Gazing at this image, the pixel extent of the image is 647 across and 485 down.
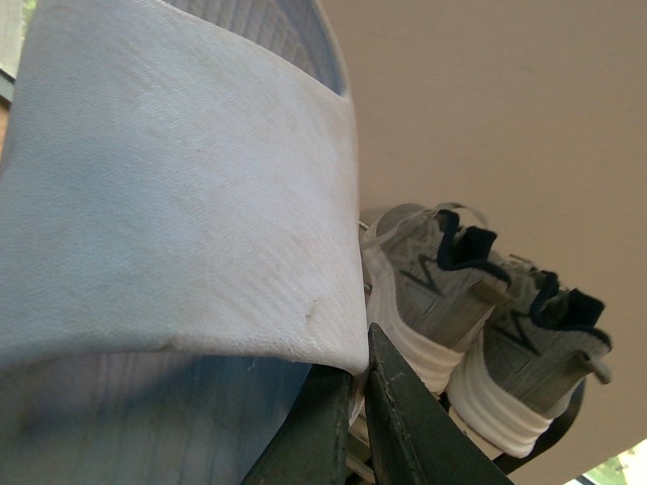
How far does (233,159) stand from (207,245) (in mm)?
17

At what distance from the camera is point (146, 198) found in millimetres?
63

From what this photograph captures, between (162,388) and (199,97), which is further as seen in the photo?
(162,388)

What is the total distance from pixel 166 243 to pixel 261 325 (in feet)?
0.065

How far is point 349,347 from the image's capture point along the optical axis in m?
0.080

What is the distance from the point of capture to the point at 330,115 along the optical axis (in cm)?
9.7

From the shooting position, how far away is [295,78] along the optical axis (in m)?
0.090

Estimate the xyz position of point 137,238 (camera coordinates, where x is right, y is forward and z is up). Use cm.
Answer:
(-2.8, 6.1, 0.1)

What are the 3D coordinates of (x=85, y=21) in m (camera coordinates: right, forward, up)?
(-0.042, 0.070, 0.040)

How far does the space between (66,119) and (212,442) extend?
0.273ft

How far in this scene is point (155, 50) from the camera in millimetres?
70

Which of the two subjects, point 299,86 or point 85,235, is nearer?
point 85,235

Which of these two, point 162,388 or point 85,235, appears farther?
point 162,388

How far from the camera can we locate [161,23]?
7.1 centimetres

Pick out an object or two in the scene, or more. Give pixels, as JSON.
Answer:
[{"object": "shoes", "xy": [430, 267]}]

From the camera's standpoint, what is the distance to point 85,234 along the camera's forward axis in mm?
60

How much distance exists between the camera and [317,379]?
73mm
